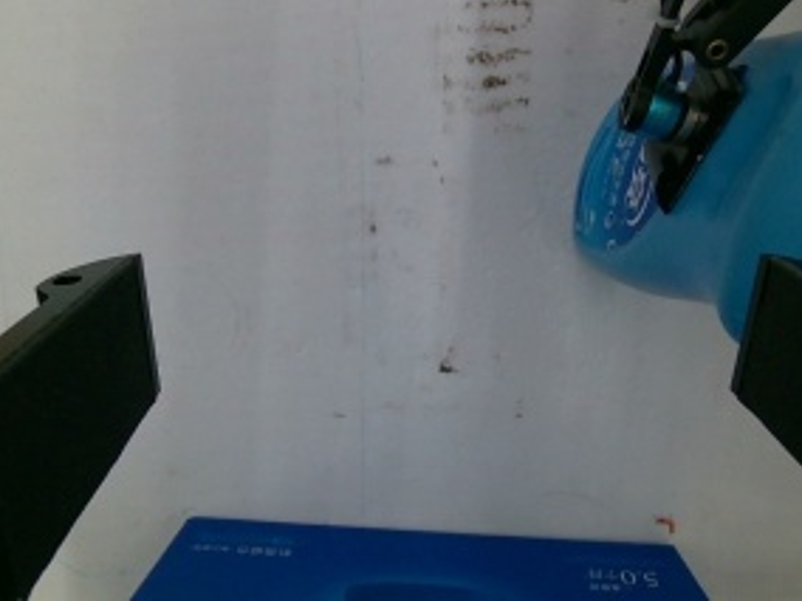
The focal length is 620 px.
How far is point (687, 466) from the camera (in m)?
0.299
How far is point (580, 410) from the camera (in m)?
0.298
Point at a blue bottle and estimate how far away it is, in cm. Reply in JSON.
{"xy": [792, 196], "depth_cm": 13.8}
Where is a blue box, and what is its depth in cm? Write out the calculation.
Location: (232, 560)
Opposite edges: (162, 560), (681, 560)
Size in pixels = 681 − 162 = 519 px
True size ≈ 24.4 cm
Depth = focal length × true size ÷ size in pixels = 620 × 24.4 ÷ 519 = 29.1 cm
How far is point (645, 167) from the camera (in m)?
0.199
